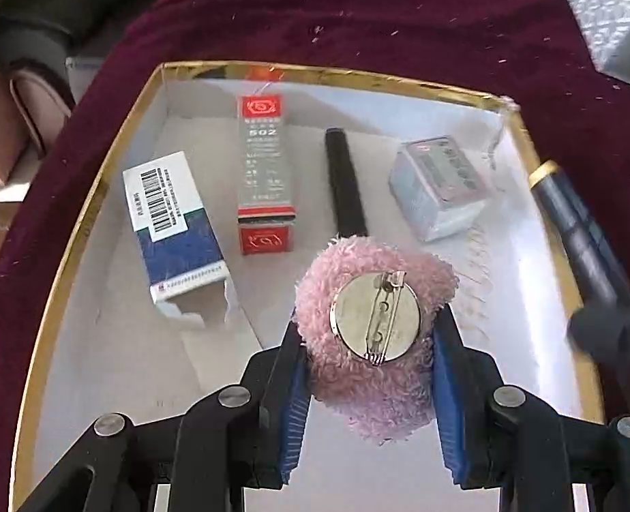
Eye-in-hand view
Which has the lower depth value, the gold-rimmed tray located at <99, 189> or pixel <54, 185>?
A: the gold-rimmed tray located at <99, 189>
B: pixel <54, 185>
A

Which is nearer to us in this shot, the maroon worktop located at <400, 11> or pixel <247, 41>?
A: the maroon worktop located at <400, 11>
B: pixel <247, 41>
B

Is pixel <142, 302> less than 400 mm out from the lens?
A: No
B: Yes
B

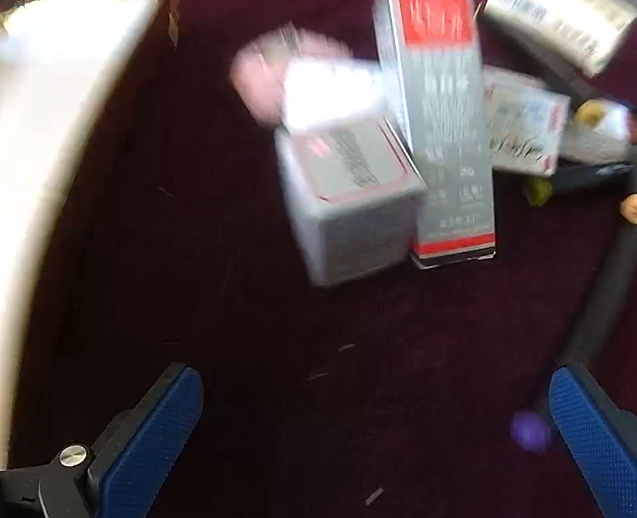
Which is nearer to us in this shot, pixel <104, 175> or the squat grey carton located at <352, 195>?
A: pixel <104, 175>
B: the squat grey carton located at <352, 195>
B

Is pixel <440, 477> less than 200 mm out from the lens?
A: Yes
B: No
A

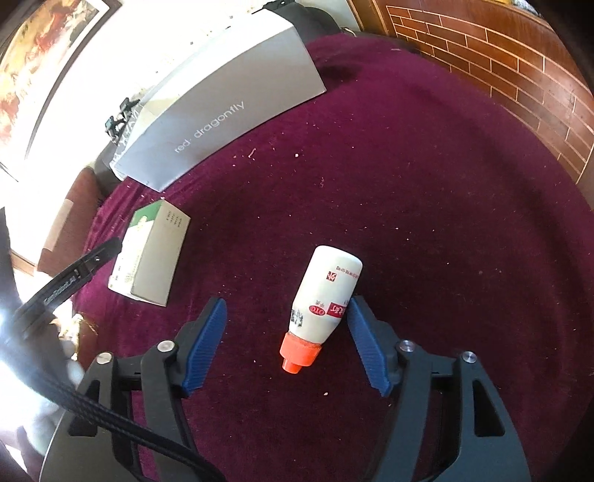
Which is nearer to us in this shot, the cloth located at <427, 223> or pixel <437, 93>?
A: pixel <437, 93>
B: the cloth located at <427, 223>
B

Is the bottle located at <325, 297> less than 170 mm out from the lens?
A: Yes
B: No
A

